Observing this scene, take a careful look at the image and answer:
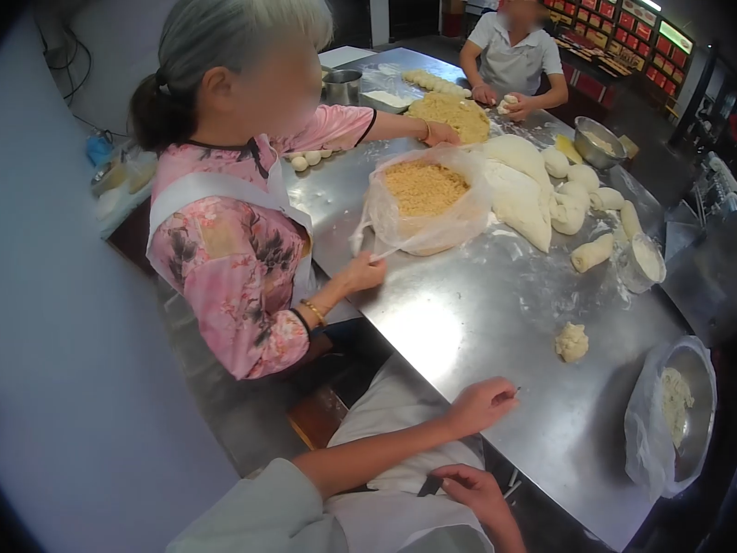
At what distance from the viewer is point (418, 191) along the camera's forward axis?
2.148 feet

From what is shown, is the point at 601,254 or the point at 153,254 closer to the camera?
the point at 153,254

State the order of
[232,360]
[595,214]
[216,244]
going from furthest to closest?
1. [595,214]
2. [232,360]
3. [216,244]

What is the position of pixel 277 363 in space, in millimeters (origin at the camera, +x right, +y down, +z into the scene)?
(-143, 137, 414)

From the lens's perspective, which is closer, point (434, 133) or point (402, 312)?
point (402, 312)

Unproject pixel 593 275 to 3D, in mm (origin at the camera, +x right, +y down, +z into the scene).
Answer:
(585, 2, 565)

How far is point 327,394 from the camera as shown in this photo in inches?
25.86

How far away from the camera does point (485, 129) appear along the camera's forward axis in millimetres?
792

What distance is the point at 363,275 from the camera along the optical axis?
0.486 metres

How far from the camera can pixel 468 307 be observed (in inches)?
21.62

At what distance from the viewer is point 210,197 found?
28.5cm

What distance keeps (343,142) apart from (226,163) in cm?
33.2

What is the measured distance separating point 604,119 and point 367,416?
3.149m

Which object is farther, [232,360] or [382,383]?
[382,383]

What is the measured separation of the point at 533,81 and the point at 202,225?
1.645m

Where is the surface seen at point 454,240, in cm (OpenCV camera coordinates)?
(18.3, -7.7, 58.3)

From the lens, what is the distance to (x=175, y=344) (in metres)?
1.421

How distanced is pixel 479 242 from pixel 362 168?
1.223ft

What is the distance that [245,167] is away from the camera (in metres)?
0.350

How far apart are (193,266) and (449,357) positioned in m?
0.448

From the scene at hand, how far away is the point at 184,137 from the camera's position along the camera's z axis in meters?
0.268

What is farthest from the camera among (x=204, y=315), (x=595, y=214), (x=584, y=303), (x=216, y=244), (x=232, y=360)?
(x=595, y=214)

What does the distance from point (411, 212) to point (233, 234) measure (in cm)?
41.9
